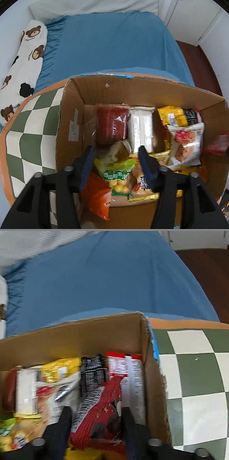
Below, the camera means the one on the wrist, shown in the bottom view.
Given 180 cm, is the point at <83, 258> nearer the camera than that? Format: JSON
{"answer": true}
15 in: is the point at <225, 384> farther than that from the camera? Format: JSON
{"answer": false}
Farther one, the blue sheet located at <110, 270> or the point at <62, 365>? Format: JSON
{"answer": "blue sheet located at <110, 270>"}
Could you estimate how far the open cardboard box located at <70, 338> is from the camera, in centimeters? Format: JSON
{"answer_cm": 20.1}
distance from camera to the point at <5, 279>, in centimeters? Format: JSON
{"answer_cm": 108.8}
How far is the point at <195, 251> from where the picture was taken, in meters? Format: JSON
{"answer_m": 1.393}
